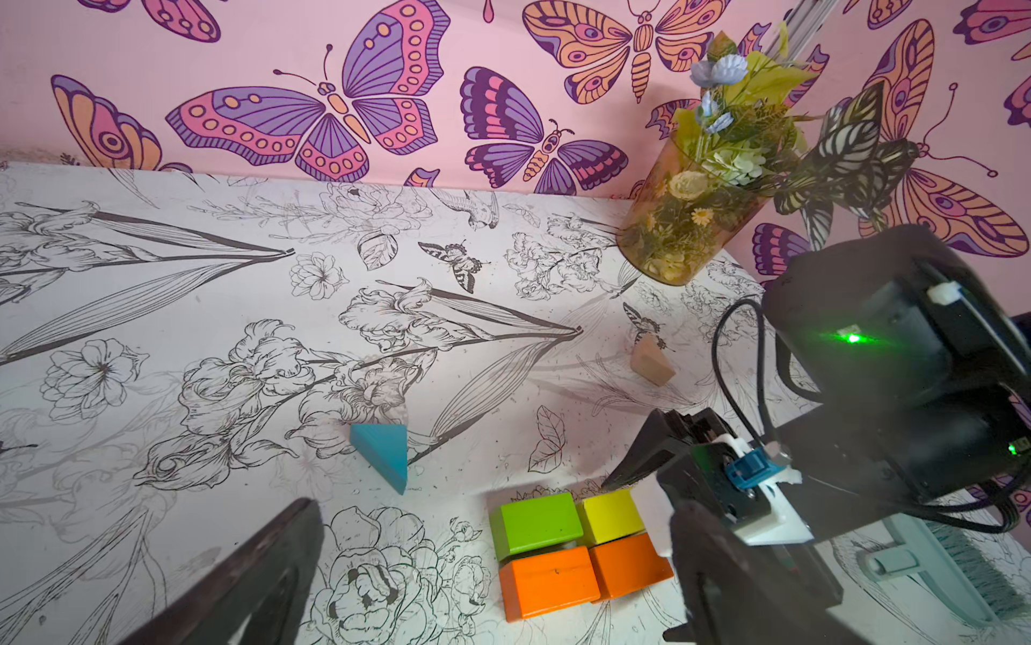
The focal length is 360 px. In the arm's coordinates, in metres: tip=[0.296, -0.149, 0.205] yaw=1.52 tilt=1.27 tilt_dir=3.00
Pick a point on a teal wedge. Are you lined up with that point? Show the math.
Teal wedge: pixel (384, 451)
Going straight down, the gripper lands at: (407, 628)
Gap right in the picture ≈ -0.037 m
Gap up in the picture ≈ 0.089 m
Picture right, in the arm's axes = (cos(yaw), sin(yaw)) = (cos(1.52), sin(1.52)) = (0.051, 0.999)
Picture up, in the arm's axes = (-sin(yaw), cos(yaw)) = (-0.999, 0.051)
Move = gap right · picture right + gap up · picture up = -0.037 · (0.051, 0.999) + 0.089 · (-0.999, 0.051) = (-0.091, -0.032) m
Goal = tip + move = (0.296, -0.149) + (-0.091, -0.032) = (0.205, -0.181) m
Length of the move = √((-0.091)² + (-0.032)²) = 0.096 m
Lined up (within 0.02 m)? 0.096 ≥ 0.02, so no
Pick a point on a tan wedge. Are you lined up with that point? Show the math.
Tan wedge: pixel (650, 362)
Going straight down, the gripper lands at: (407, 628)
Gap right in the picture ≈ 0.237 m
Gap up in the picture ≈ 0.232 m
Picture right, in the arm's axes = (cos(yaw), sin(yaw)) = (cos(1.52), sin(1.52)) = (0.051, 0.999)
Picture up, in the arm's axes = (-sin(yaw), cos(yaw)) = (-0.999, 0.051)
Move = gap right · picture right + gap up · picture up = 0.237 · (0.051, 0.999) + 0.232 · (-0.999, 0.051) = (-0.220, 0.249) m
Goal = tip + move = (0.296, -0.149) + (-0.220, 0.249) = (0.076, 0.100) m
Length of the move = √((-0.220)² + 0.249²) = 0.332 m
Lined up (within 0.02 m)? 0.332 ≥ 0.02, so no
